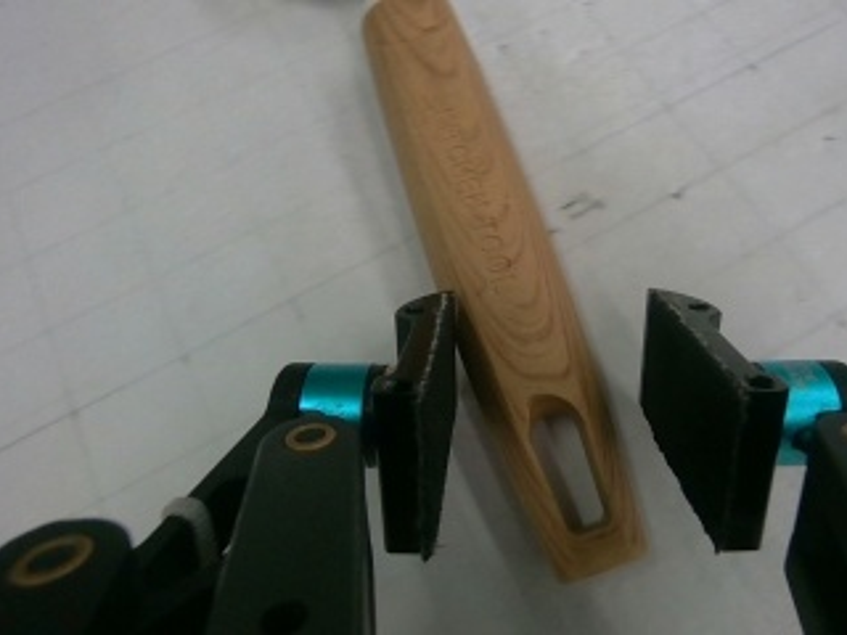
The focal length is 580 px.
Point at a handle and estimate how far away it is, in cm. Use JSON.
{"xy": [522, 339], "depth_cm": 9.2}
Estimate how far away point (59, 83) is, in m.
0.145
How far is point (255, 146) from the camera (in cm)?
13.5
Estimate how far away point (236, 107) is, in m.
0.140
